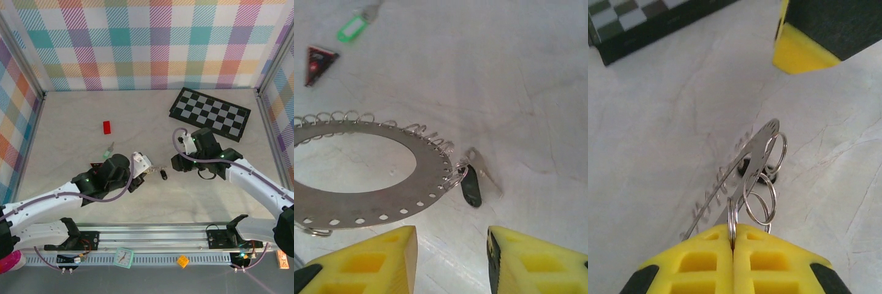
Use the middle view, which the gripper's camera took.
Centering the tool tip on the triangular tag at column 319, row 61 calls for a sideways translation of 188 millimetres to the left.
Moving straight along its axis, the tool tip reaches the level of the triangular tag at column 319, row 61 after 294 millimetres.
